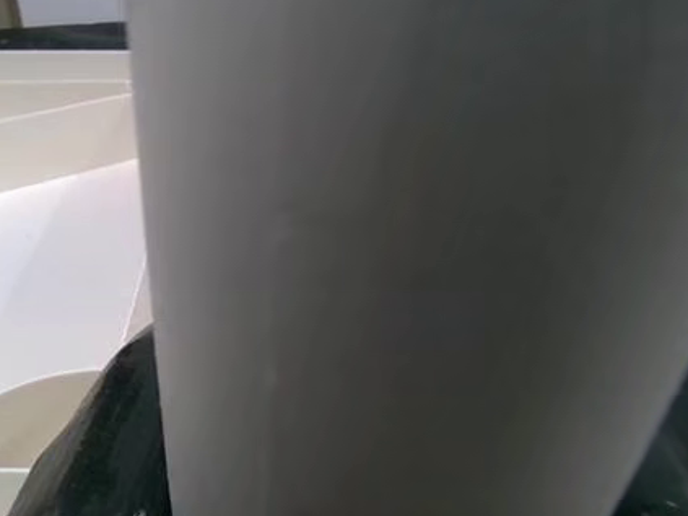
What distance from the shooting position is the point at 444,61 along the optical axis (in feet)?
0.148

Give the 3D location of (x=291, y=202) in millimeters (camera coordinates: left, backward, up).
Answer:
(4, -50, 4)

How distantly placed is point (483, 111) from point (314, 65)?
0.040 feet

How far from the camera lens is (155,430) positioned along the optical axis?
0.062 metres

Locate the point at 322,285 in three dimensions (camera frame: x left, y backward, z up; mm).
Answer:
(2, -52, -2)

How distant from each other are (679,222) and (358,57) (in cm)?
2.8

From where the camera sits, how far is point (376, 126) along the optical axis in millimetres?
47

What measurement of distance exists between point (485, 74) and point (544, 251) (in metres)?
0.014

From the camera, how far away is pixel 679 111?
4.8 centimetres

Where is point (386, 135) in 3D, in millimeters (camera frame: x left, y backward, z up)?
(-3, -47, 9)

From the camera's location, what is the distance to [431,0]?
44 millimetres

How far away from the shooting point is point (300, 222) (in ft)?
0.165

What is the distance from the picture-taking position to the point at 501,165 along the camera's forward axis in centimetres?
4.8

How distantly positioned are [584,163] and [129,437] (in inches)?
1.80

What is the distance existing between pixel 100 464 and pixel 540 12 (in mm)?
51

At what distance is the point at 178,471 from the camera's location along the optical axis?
0.059m

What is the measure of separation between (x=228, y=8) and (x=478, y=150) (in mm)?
21

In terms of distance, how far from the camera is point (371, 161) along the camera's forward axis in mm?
48
